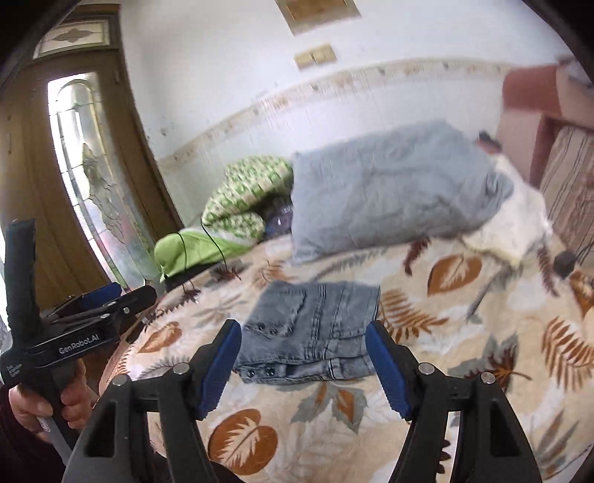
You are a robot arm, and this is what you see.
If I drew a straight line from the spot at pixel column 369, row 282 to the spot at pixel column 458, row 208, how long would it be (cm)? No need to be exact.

28 cm.

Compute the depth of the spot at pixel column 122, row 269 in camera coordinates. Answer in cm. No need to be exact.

89 cm.

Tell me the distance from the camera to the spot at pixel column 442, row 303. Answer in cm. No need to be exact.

36 cm.

